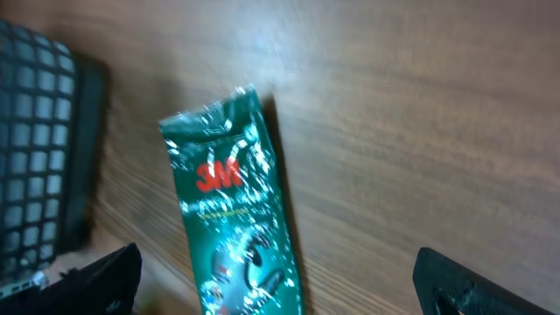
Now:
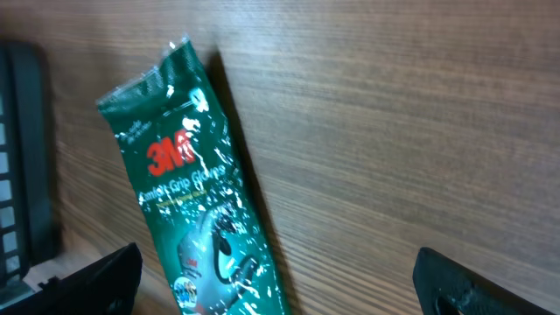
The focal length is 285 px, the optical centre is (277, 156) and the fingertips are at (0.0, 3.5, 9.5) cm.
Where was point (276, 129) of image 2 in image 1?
[314, 169]
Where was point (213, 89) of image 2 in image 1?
[267, 129]
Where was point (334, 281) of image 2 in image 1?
[347, 298]
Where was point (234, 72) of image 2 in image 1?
[285, 117]
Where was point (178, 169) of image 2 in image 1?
[225, 189]
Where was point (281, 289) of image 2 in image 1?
[301, 300]
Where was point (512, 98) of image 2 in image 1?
[500, 174]
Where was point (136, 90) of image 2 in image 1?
[197, 118]
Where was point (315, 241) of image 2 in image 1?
[335, 263]
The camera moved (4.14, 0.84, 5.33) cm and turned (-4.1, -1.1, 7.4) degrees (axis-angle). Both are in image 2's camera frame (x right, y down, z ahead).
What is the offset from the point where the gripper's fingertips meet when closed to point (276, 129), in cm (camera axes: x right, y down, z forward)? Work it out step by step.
Same point in image 1: (314, 169)
Lens distortion: small
Without the rotation = (314, 169) rotated by (4.1, 1.1, -7.4) degrees = (320, 143)
Shift in x = 320 - 276 = 44 px
Pixels from centre = 320 - 277 = 43 px
Depth = (focal length * move right - pixels from centre * move ahead) / shift = (285 * 4.14 - 43 * 5.33) / 44 = (1179.9 - 229.19) / 44 = 950.71 / 44 = 21.6 cm
Right of the camera = (x - centre x) * depth / focal length = (276 - 277) * 21.6 / 285 = -0.1 cm
Down from the camera = (y - centre y) * depth / focal length = (129 - 156) * 21.6 / 285 = -2.0 cm
Offset = (right, down, depth) - fingertips = (-0.1, -2.0, 21.6) - (0.0, 3.5, 9.5) = (-0.1, -5.5, 12.1) cm
Between the fingers? no
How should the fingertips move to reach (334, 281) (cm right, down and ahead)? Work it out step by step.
Same point in image 1: (347, 298)
Lens distortion: small
Without the rotation = (347, 298) rotated by (4.1, 1.1, -7.4) degrees = (367, 264)
Shift in x = 367 - 334 = 33 px
Pixels from centre = 367 - 277 = 90 px
Depth = (focal length * move right - pixels from centre * move ahead) / shift = (285 * 4.14 - 90 * 5.33) / 33 = (1179.9 - 479.7) / 33 = 700.2 / 33 = 21.2 cm
Right of the camera = (x - centre x) * depth / focal length = (334 - 277) * 21.2 / 285 = 4.2 cm
Down from the camera = (y - centre y) * depth / focal length = (281 - 156) * 21.2 / 285 = 9.3 cm
Offset = (right, down, depth) - fingertips = (4.2, 9.3, 21.2) - (0.0, 3.5, 9.5) = (4.2, 5.8, 11.7) cm
Between the fingers? no
